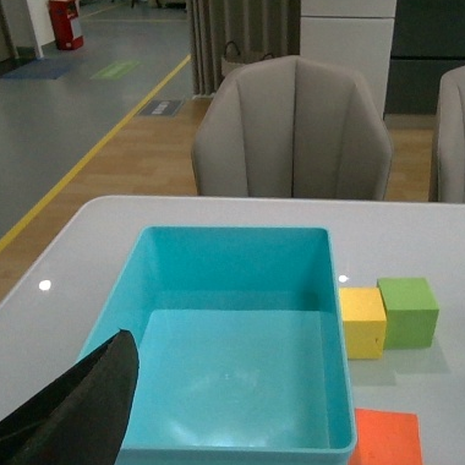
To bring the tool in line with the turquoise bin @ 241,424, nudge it left.
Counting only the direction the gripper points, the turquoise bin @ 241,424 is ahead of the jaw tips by 26 centimeters.
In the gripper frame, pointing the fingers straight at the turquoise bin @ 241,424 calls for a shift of 5 centimeters left and 33 centimeters down.
